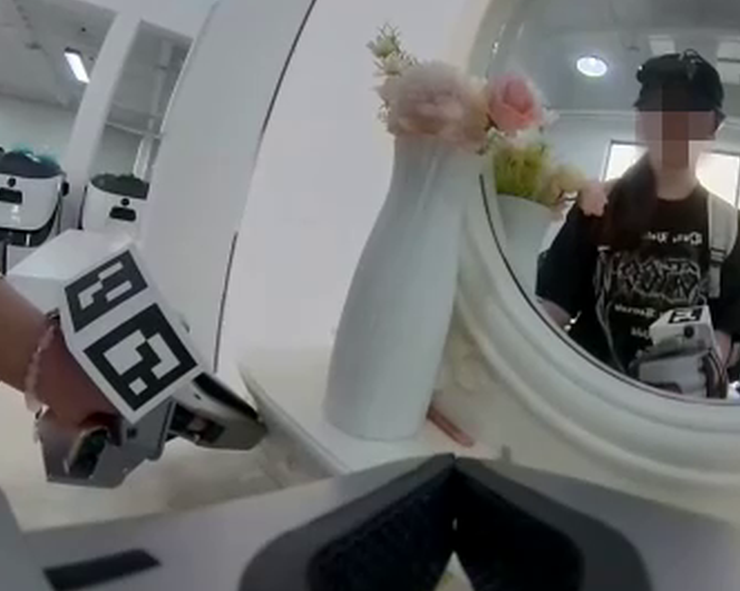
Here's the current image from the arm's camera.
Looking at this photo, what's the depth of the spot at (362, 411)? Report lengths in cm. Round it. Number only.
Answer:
25
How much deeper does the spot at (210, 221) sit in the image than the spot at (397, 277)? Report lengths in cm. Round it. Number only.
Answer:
69
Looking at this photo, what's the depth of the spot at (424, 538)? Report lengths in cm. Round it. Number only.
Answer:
8
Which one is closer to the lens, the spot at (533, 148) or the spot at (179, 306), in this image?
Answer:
spot at (533, 148)
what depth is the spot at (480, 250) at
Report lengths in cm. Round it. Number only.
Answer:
28
